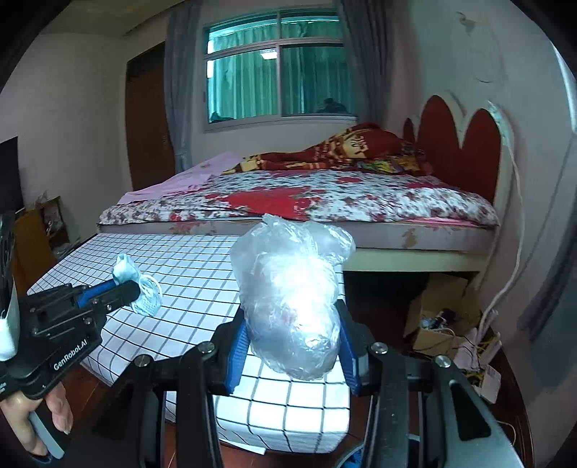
[INFO] the spot at pixel [325, 274] depth: 100 mm.
[INFO] depth excess of the spot at pixel [368, 83] over the spot at pixel [163, 244]: 826 mm.
[INFO] depth order the spot at pixel [399, 310] vs the spot at pixel [446, 252] - farther: The spot at pixel [399, 310].
